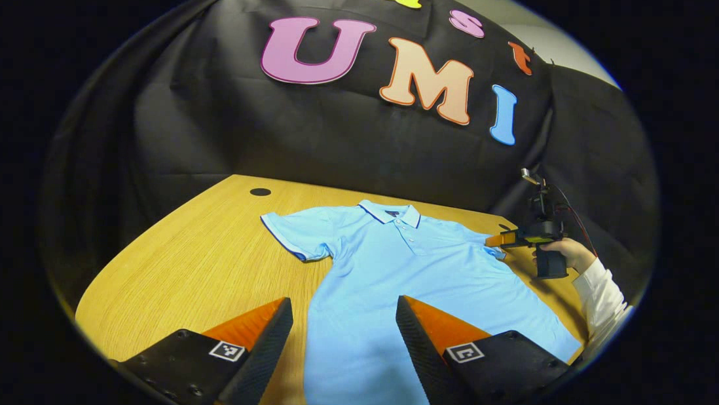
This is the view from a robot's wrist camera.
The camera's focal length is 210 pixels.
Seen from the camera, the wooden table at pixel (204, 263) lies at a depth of 0.213 metres.
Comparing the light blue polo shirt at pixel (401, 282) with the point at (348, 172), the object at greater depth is the point at (348, 172).
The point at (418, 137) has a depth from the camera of 0.605 metres.
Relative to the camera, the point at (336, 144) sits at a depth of 0.579 metres.
